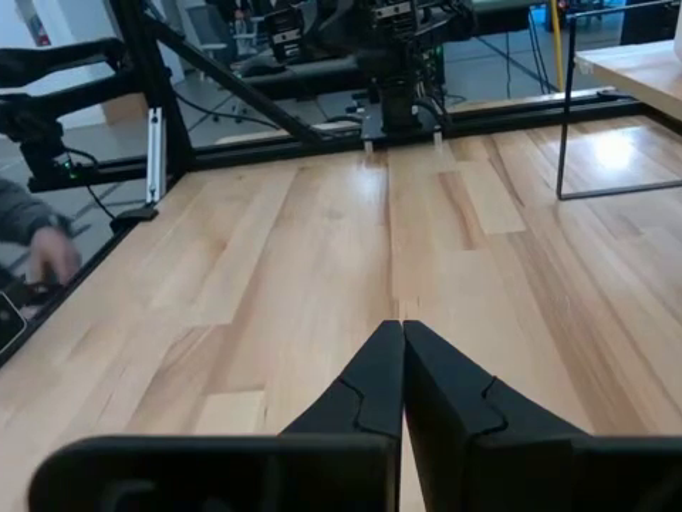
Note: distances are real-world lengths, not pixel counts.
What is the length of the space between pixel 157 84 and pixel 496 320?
2.003ft

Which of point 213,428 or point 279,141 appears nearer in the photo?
point 213,428

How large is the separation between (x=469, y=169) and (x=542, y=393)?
371 millimetres

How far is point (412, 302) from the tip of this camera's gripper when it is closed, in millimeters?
277

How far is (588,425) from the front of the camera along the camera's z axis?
0.256 m

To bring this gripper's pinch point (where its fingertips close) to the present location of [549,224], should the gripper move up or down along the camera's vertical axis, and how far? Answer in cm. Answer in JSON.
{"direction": "up", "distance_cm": 5.1}

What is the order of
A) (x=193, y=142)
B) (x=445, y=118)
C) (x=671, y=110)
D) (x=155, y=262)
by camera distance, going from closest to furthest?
(x=671, y=110), (x=155, y=262), (x=445, y=118), (x=193, y=142)

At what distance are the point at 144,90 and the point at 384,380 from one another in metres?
0.744

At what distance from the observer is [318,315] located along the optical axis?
1.273 ft

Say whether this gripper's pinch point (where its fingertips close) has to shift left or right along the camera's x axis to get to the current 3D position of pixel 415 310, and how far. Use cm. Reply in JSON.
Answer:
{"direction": "right", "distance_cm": 4.5}

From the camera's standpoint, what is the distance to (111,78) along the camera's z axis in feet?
2.342

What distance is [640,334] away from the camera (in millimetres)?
306

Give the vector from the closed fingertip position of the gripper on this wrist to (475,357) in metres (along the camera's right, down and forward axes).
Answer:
(0.078, 0.051, 0.207)

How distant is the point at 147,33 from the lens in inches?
26.31

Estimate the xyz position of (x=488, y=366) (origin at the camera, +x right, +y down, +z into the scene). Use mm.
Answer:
(100, 75, 308)

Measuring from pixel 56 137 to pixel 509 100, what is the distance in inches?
30.18

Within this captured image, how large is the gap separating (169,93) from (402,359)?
73.5 centimetres

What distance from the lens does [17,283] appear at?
1.484ft

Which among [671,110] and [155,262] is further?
[155,262]

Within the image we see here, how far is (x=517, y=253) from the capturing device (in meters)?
0.413

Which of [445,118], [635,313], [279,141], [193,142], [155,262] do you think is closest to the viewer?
[635,313]

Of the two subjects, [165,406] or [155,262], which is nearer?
[165,406]

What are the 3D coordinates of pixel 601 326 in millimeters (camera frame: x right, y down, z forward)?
(187, 50, 319)

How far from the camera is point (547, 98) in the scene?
73.4 centimetres

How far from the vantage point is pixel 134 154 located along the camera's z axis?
2.852ft

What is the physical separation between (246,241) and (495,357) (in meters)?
0.314

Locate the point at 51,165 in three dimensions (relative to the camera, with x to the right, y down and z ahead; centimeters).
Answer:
(-48.6, -15.2, 79.8)
